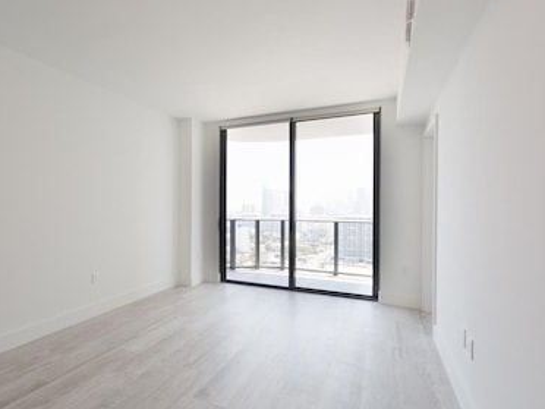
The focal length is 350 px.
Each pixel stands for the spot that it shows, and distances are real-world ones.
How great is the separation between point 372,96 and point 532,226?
3.35 meters

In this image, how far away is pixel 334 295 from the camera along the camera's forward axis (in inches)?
193

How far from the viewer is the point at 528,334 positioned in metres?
1.46

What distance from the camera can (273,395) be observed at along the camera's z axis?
2.27m

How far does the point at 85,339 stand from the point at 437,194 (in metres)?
3.45

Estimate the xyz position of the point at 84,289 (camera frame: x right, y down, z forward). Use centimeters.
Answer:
(-202, 91, 340)

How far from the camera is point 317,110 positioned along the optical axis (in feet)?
16.2

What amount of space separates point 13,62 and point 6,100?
34 cm

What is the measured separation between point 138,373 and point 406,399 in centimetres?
178

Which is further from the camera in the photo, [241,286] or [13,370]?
[241,286]

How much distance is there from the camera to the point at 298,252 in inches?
210

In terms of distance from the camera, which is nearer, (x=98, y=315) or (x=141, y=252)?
(x=98, y=315)

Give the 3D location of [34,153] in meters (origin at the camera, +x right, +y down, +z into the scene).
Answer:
(-2.18, -0.47, 2.83)

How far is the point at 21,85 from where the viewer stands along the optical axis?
2694 mm

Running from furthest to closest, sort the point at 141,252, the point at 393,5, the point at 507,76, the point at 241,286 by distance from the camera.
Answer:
the point at 241,286
the point at 141,252
the point at 393,5
the point at 507,76

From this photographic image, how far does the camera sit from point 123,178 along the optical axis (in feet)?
13.2

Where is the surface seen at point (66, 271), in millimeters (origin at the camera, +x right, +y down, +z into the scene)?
(-2084, 680, 3172)

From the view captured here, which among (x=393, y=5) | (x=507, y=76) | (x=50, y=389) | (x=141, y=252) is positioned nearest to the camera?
(x=507, y=76)

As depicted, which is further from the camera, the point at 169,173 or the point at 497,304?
the point at 169,173

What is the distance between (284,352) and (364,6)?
8.53 ft

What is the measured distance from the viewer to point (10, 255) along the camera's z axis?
2.61 meters

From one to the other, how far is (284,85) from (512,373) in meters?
3.12

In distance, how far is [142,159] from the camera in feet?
14.3
